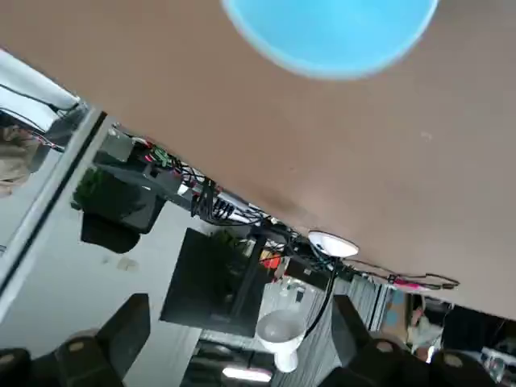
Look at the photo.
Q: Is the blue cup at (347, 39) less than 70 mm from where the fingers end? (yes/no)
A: No.
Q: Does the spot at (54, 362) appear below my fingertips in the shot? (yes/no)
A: Yes.
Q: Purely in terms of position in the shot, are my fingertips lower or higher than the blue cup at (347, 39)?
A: Lower.
